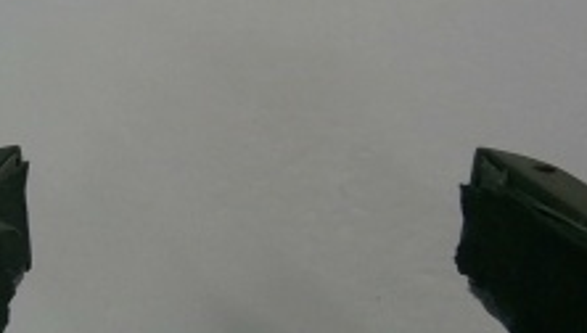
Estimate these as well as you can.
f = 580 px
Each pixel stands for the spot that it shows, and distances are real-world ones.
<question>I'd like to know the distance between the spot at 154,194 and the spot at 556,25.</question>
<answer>The segment joining the spot at 154,194 and the spot at 556,25 has a length of 6.6 in.</answer>
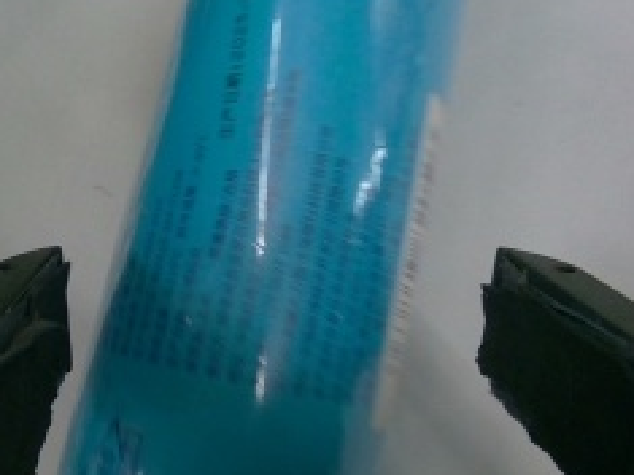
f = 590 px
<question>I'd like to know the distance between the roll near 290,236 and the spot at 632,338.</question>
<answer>The segment joining the roll near 290,236 and the spot at 632,338 has a length of 1.8 in.</answer>
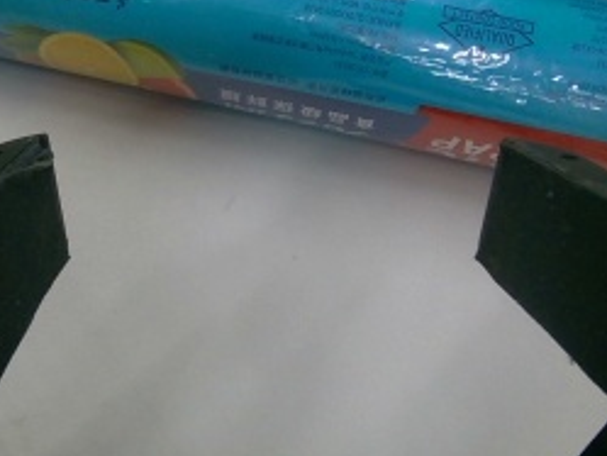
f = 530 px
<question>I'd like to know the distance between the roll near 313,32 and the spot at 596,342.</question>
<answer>The segment joining the roll near 313,32 and the spot at 596,342 has a length of 4.4 in.</answer>
